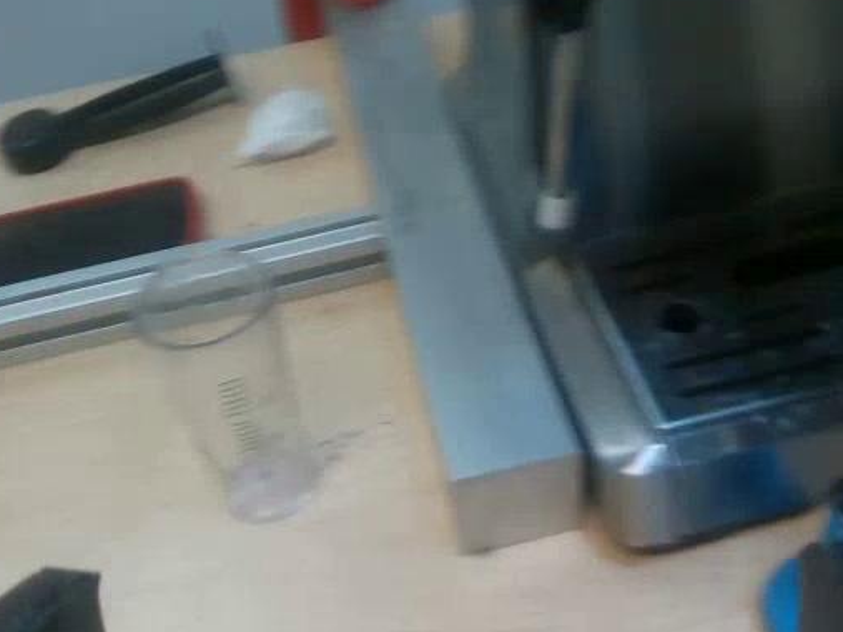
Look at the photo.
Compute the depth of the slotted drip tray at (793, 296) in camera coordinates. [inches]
16.5 inches
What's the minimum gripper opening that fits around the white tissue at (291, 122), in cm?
3.8 centimetres
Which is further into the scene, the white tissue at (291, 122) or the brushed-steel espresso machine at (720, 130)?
the white tissue
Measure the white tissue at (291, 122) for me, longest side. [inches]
2.1 inches
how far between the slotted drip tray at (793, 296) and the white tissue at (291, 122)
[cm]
33.7 centimetres
